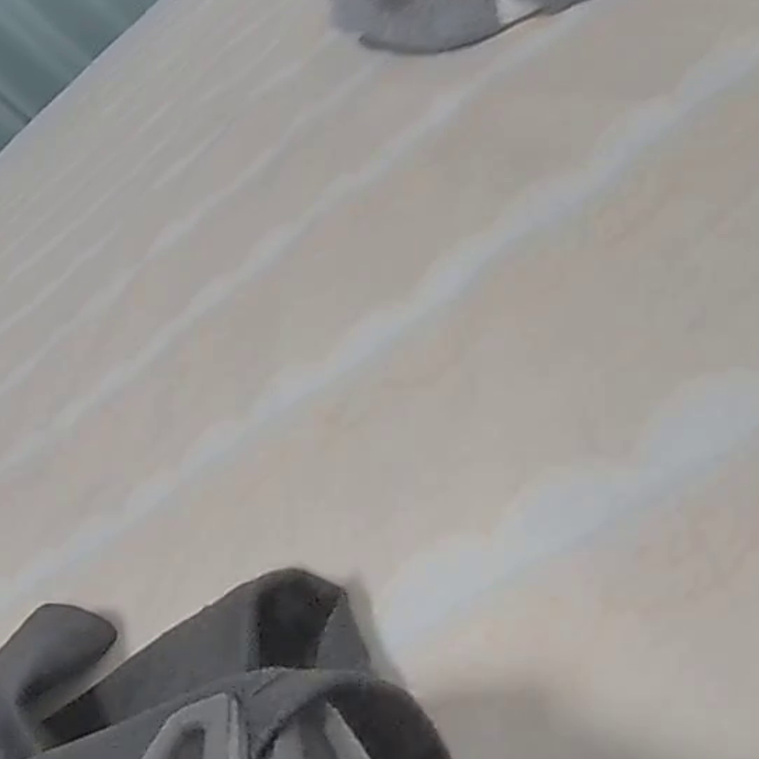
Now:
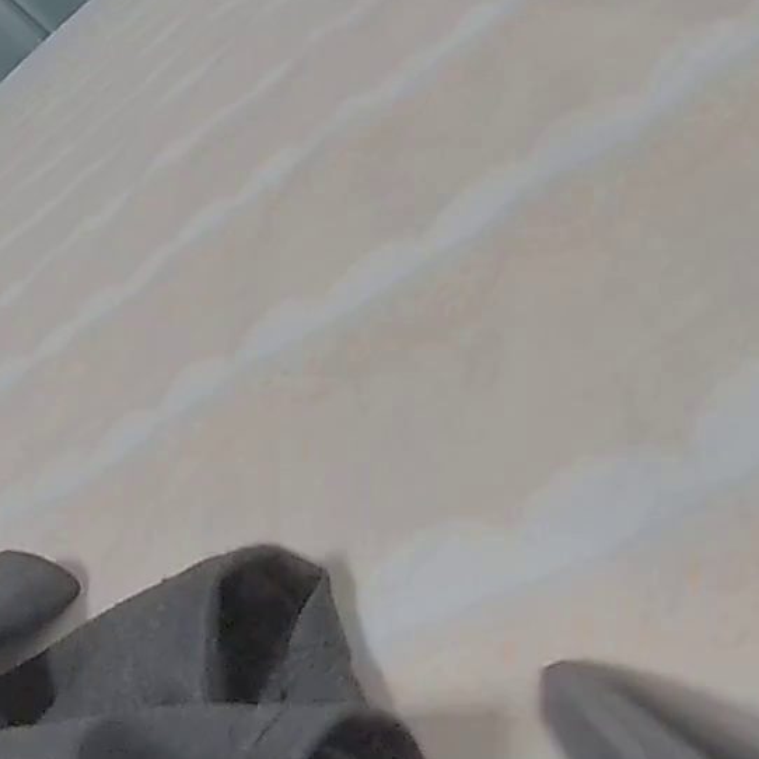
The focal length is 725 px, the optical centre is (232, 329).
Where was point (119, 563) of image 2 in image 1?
[154, 605]
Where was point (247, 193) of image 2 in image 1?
[245, 270]
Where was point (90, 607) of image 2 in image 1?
[130, 645]
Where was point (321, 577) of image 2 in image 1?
[341, 595]
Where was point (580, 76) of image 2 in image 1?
[534, 154]
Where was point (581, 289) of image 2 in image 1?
[543, 337]
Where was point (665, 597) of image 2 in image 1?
[626, 578]
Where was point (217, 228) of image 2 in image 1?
[220, 303]
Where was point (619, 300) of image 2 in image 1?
[574, 344]
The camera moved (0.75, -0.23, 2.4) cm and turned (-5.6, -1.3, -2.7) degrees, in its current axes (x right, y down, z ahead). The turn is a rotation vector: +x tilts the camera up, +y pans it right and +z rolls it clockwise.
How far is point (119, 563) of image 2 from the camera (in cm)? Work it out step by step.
In image 1: (154, 605)
Lens distortion: too large to triangulate
Depth by eye ~ 16.7 cm
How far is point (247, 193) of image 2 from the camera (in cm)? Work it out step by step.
In image 1: (245, 270)
Lens distortion: small
Corrected for the turn = (245, 270) rotated by (5.6, 1.3, 2.7) degrees = (266, 199)
Parallax in x = 266 - 247 = 19 px
Pixels from centre = 266 - 232 = 34 px
Depth = (focal length * move right - pixels from centre * move ahead) / parallax = (725 * 0.75 - 34 * 2.4) / 19 = (543.75 - 81.6) / 19 = 462.15 / 19 = 24.3 cm
